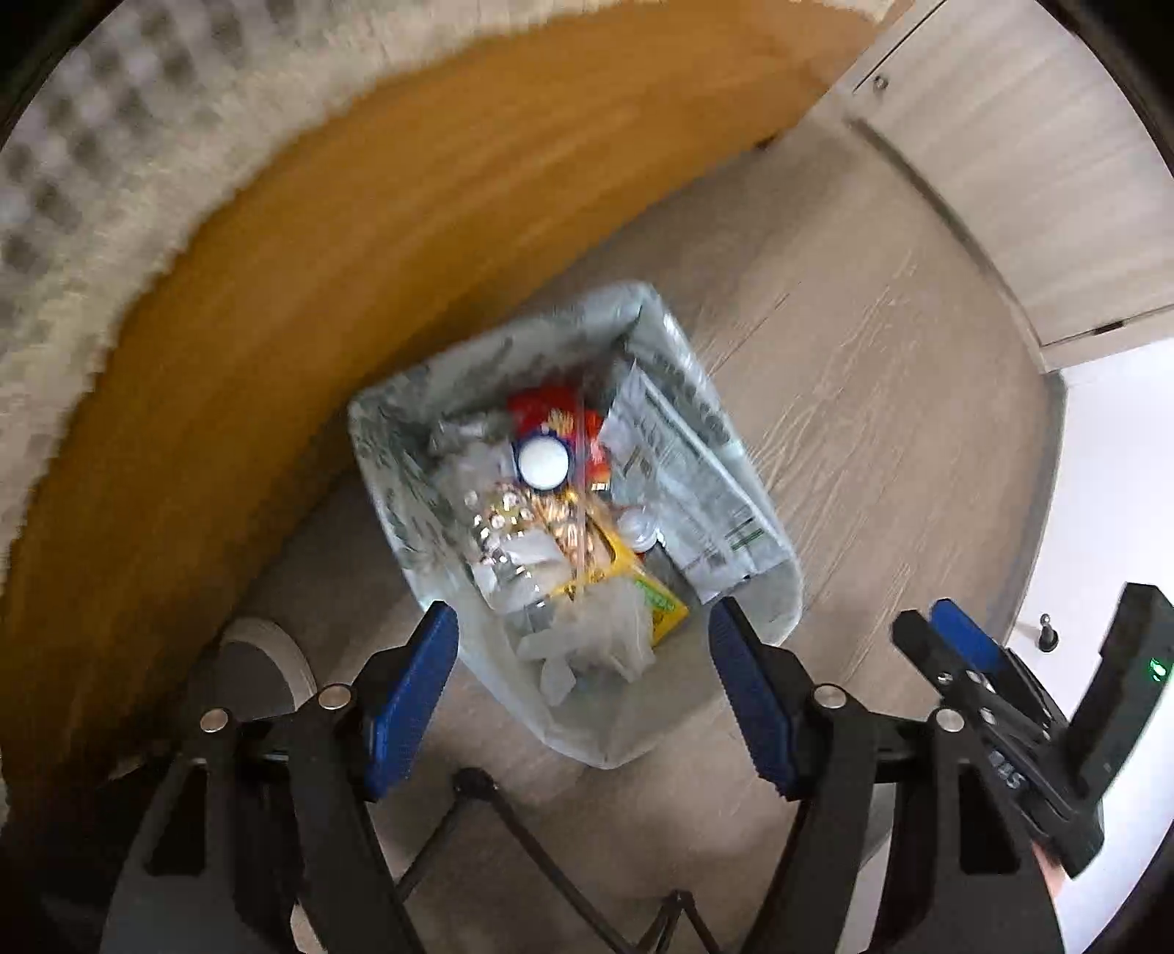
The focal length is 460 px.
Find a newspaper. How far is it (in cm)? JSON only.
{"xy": [715, 531], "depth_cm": 35.3}
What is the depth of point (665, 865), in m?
0.45
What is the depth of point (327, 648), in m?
0.39
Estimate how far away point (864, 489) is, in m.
0.52
